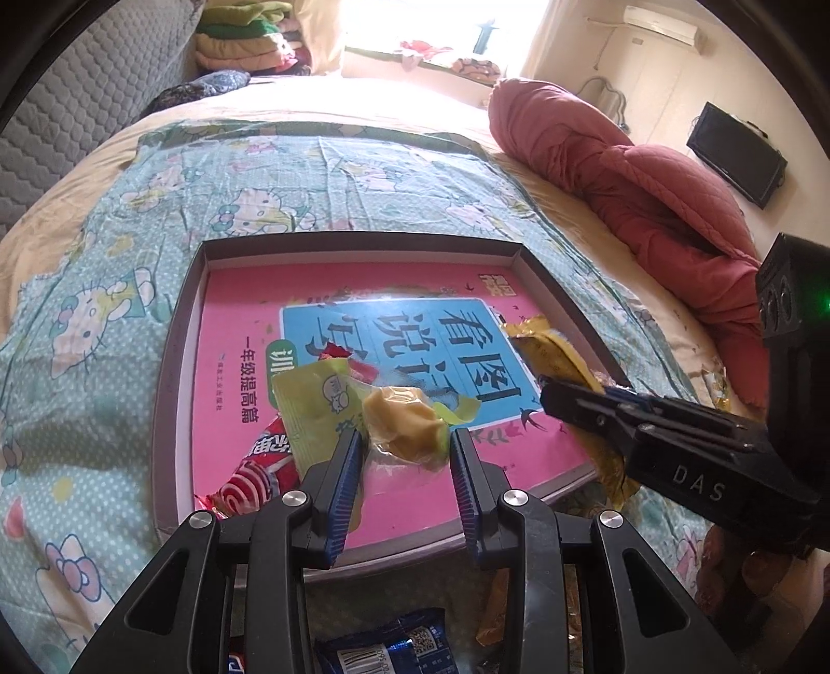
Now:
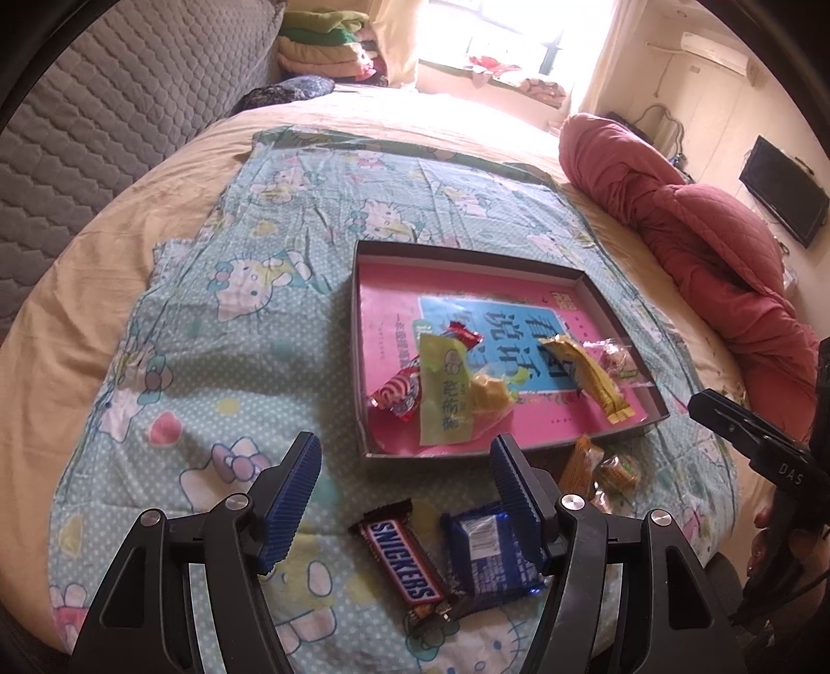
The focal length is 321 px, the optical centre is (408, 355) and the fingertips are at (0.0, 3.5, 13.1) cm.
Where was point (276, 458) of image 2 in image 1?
[101, 564]
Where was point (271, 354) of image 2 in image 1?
[94, 417]
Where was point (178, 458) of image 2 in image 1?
[30, 554]
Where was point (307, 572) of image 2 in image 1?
out of view
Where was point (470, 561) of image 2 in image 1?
out of view
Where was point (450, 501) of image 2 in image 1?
[323, 620]
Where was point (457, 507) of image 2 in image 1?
[336, 628]
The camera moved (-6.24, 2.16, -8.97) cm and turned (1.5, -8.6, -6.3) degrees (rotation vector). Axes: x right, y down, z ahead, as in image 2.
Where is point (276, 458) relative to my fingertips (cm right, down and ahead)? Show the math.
In image 1: (101, 564)
Lens distortion: too large to triangulate
Estimated depth ≈ 18.0 cm
Right of the camera ≈ -8.2 cm
Down from the camera ≈ 6.4 cm
From the fingertips = (right, down, depth) − fingertips = (-8.2, 6.4, 18.0) − (0.0, 3.5, 13.1) = (-8.2, 2.9, 4.9) cm
Would the fingertips close on that exact spot? no
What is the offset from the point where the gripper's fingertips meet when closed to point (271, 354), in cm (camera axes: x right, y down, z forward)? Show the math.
In image 1: (94, 417)
Lens distortion: too large to triangulate
Estimated depth ≈ 23.4 cm
Right of the camera ≈ -10.7 cm
Down from the camera ≈ -0.1 cm
From the fingertips = (right, down, depth) − fingertips = (-10.7, -0.1, 23.4) − (0.0, 3.5, 13.1) = (-10.7, -3.6, 10.3) cm
Would the fingertips close on that exact spot? no
